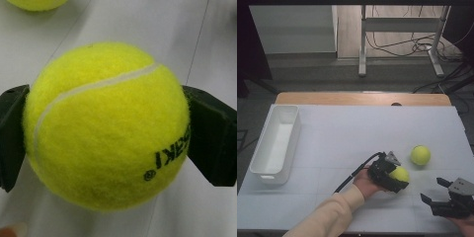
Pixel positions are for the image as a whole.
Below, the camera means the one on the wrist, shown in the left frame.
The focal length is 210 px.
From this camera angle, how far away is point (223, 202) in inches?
5.17

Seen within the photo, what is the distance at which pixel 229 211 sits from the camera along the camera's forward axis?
0.427 feet

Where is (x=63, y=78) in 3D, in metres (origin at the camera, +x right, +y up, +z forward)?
(-0.019, 0.014, 0.070)

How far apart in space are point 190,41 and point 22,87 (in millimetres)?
148

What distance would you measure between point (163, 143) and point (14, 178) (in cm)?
5.8

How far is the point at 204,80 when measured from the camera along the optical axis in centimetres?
17.2

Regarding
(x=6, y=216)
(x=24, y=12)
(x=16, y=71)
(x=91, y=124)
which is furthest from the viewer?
(x=24, y=12)

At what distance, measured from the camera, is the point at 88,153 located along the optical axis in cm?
6.5

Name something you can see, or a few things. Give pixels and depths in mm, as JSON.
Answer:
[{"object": "tennis ball", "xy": [107, 122], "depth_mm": 66}]

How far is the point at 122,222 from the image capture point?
10.7cm

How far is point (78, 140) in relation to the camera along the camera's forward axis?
0.215 feet

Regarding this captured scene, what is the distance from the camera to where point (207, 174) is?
9.0 cm

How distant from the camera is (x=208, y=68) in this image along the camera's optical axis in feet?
0.588

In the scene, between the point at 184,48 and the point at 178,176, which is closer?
the point at 178,176

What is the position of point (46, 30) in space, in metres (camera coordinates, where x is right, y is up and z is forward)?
(-0.051, 0.062, 0.144)

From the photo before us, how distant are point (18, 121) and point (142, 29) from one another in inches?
5.22

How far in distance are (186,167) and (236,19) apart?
16.9 centimetres
